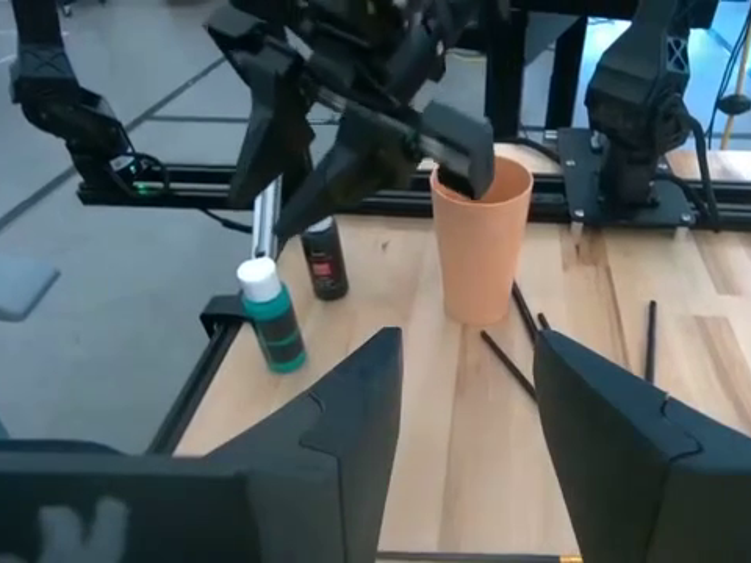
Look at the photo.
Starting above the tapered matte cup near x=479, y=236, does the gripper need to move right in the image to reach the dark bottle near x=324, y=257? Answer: no
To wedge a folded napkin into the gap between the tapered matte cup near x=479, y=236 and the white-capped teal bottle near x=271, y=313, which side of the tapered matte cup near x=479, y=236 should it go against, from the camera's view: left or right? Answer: left
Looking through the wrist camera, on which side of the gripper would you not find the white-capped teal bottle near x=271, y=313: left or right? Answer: right
